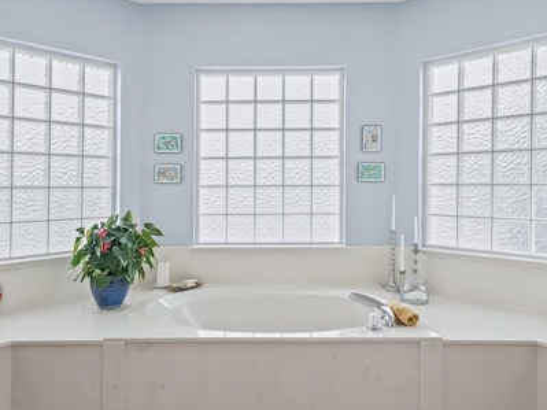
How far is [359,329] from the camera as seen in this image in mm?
2250

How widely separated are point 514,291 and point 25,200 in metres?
3.07

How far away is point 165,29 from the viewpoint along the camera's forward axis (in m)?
3.07

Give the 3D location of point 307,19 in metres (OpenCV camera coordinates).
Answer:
(0.24, -1.34, 3.09)

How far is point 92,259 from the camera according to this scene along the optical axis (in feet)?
8.25

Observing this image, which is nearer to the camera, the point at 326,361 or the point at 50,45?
the point at 326,361

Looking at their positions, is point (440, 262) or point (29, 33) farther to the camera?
point (440, 262)

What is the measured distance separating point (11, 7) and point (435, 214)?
3.06 metres

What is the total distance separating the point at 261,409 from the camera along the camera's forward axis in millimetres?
2131

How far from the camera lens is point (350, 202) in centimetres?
319

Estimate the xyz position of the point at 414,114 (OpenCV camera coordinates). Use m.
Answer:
(0.99, -0.65, 3.10)

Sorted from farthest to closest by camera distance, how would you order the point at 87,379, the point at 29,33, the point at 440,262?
the point at 440,262
the point at 29,33
the point at 87,379

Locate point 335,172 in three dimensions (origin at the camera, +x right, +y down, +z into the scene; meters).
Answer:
(0.45, -0.25, 3.22)

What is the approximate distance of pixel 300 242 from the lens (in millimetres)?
3248

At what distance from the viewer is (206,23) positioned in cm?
307

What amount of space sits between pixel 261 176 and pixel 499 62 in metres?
1.75

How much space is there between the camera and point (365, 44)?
3.12m

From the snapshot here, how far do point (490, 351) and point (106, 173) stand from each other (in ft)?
8.36

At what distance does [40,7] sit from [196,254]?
1909mm

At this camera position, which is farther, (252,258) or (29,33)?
(252,258)

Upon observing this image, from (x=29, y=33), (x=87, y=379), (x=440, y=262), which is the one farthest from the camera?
(x=440, y=262)

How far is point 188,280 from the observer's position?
304cm

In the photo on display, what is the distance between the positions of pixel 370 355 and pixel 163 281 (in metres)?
1.51
